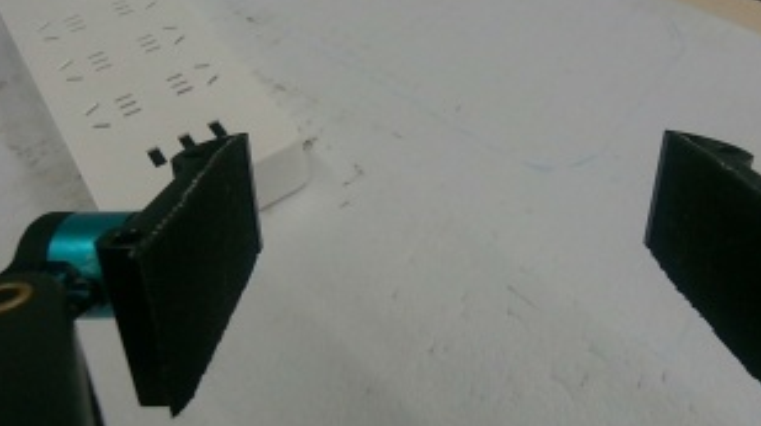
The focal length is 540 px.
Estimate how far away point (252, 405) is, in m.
0.19
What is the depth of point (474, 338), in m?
0.21
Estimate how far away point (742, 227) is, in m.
0.09
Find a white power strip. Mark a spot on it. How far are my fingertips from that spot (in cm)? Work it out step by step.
Where the fingertips would meet: at (452, 225), depth ≈ 11.2 cm
White power strip: at (148, 89), depth ≈ 25.3 cm
Ahead = object depth − fingertip depth = 25.3 − 11.2 = 14.1 cm
Right of the fingertips ≈ -13.3 cm
Down from the fingertips ≈ -5.6 cm
Total distance = √(ahead² + right² + down²) = √(14.1² + (-13.3)² + (-5.6)²) = 20.2 cm
